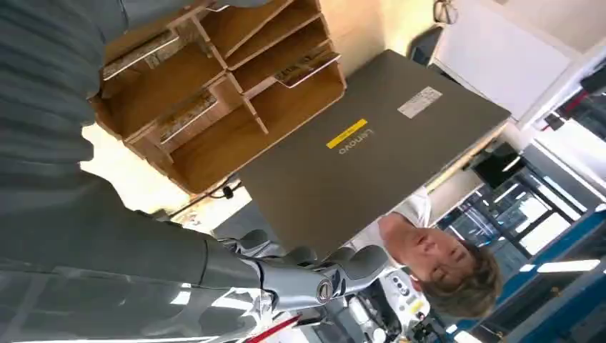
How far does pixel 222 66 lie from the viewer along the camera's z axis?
0.857ft

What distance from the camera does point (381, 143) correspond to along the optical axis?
453 mm

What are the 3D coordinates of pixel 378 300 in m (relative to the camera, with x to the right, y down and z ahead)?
(0.476, 0.805, 1.957)

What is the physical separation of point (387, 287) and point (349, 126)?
1720mm

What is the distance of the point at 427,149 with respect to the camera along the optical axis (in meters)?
0.424

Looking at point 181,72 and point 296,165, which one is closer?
point 181,72

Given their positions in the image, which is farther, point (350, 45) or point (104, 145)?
point (350, 45)

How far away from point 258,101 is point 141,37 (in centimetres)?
14.2

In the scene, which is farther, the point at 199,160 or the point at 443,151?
the point at 443,151

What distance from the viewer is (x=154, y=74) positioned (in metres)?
0.273

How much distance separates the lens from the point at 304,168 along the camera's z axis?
471 millimetres

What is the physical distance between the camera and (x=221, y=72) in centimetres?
26.1

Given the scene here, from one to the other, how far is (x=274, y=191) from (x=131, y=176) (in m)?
0.204

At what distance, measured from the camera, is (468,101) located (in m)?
0.446

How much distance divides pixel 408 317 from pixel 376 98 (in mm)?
1775

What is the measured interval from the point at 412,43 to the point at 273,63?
428 mm

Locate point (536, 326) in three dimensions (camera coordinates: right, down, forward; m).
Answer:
(2.398, 1.578, 3.151)

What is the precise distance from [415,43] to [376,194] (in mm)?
366

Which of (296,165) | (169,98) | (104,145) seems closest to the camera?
(169,98)

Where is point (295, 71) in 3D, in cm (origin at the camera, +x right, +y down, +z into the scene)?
(-0.7, -9.2, 27.7)

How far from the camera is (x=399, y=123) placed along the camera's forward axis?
0.461 m

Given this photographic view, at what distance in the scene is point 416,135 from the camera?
0.443 metres

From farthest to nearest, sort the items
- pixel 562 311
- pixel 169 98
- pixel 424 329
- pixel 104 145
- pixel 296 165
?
pixel 562 311 → pixel 424 329 → pixel 296 165 → pixel 104 145 → pixel 169 98
